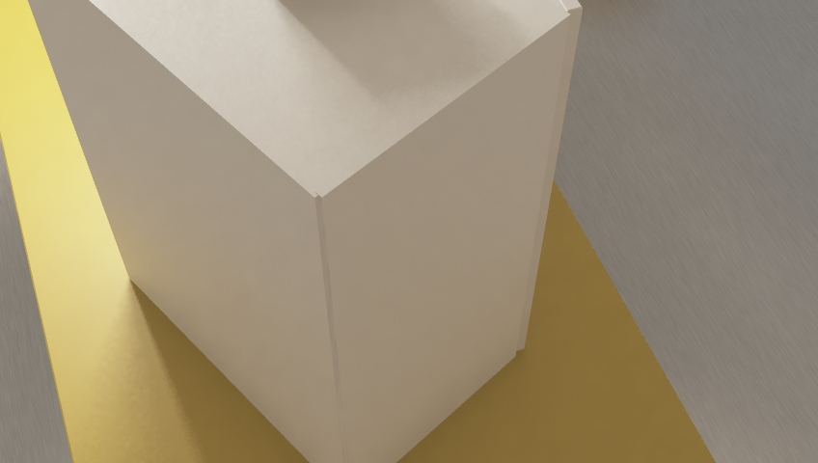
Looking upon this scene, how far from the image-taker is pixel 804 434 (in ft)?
6.912

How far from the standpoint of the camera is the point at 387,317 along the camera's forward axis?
1.006m

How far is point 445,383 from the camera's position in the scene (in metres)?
1.228

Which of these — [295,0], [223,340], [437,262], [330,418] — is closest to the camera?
[295,0]

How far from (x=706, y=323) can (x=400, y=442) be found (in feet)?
3.831

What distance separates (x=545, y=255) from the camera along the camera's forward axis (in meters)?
1.437

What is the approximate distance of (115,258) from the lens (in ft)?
4.698

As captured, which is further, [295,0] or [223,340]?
[223,340]

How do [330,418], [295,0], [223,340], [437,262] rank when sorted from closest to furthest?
1. [295,0]
2. [437,262]
3. [330,418]
4. [223,340]

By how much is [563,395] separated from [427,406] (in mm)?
183

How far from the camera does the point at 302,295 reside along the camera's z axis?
3.094 feet

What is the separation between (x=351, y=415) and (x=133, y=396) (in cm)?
35.3

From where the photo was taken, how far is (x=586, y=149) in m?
2.499

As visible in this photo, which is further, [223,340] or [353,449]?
[223,340]

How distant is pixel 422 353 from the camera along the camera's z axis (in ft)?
3.688

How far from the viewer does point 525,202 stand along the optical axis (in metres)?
1.074

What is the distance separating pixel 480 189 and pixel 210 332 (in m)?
0.424

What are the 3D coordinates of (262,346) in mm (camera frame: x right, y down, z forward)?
(-146, 115, 1132)

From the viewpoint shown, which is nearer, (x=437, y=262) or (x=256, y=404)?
(x=437, y=262)

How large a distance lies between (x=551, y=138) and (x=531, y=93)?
0.345ft

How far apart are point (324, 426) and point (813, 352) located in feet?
4.532

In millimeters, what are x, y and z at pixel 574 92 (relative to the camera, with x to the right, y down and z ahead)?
(378, -319, 2598)

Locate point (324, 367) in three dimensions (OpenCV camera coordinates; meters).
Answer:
(-0.076, 0.122, 1.017)
